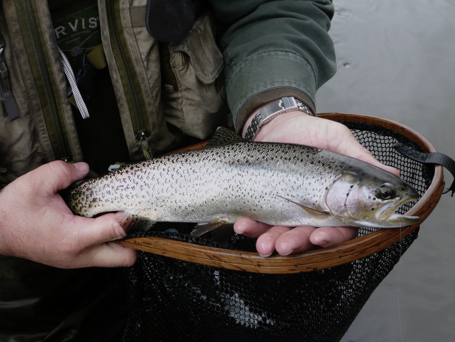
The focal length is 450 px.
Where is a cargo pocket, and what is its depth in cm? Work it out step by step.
Location: (194, 81)
Endpoints: (194, 136), (196, 19)
Size in the image = √((196 - 194)² + (136 - 19)²) = 117 px
Actual size ≈ 13.8 cm
Depth = focal length × actual size / size in the image = 450 × 13.8 / 117 = 53.1 cm
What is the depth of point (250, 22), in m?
0.539
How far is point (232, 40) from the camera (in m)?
0.552
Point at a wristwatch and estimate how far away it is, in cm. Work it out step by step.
Location: (274, 113)
Endpoints: (245, 134), (299, 101)
Size in the image = √((299 - 245)² + (134 - 101)²) = 63 px
Actual size ≈ 7.1 cm
Depth = focal length × actual size / size in the image = 450 × 7.1 / 63 = 50.7 cm
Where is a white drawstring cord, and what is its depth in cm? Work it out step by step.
Location: (73, 84)
Endpoints: (59, 47), (86, 117)
Size in the image = √((86 - 59)² + (117 - 47)²) = 75 px
Actual size ≈ 7.6 cm
Depth = focal length × actual size / size in the image = 450 × 7.6 / 75 = 45.6 cm
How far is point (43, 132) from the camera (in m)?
0.457
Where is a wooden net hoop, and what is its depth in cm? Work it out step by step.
Location: (307, 256)
Endpoints: (118, 242), (443, 183)
Size in the image = √((443 - 118)² + (242 - 183)²) = 330 px
Actual size ≈ 28.3 cm
Depth = focal length × actual size / size in the image = 450 × 28.3 / 330 = 38.6 cm
